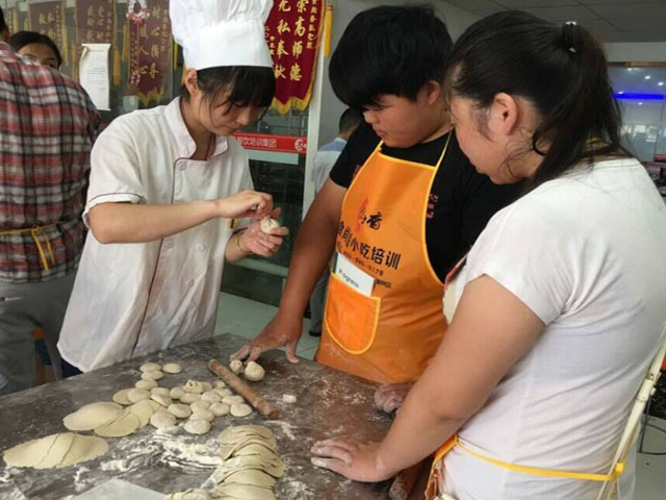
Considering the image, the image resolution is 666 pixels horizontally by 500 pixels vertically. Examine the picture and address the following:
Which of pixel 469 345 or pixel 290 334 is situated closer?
pixel 469 345

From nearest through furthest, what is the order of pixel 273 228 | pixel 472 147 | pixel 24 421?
1. pixel 472 147
2. pixel 24 421
3. pixel 273 228

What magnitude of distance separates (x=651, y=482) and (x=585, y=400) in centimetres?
231

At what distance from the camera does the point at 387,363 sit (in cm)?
140

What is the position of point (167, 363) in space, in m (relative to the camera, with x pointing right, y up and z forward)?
(-0.40, -0.27, 1.33)

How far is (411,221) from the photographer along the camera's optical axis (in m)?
1.34

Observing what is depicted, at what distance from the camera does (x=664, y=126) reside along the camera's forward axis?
22.2ft

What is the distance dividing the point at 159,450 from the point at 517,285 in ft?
2.25

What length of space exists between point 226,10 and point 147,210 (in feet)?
1.57

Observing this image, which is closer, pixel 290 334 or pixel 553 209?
pixel 553 209

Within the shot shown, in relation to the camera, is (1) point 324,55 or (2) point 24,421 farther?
(1) point 324,55

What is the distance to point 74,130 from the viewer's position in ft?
6.37

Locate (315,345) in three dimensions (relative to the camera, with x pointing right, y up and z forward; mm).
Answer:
(-115, -642, 3731)

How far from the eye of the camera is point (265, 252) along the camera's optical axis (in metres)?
1.41

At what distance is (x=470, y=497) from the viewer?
81cm

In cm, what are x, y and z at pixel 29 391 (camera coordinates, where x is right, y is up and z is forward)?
(-62, -29, 113)

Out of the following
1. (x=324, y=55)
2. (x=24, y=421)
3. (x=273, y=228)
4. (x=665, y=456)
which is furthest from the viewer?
(x=324, y=55)

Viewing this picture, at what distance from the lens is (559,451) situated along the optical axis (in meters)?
0.75

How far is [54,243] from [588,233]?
1.76m

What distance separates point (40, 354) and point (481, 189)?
2032 mm

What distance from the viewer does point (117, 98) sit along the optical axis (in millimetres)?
4135

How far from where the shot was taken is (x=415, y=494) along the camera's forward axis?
3.13ft

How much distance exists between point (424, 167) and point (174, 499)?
0.90 meters
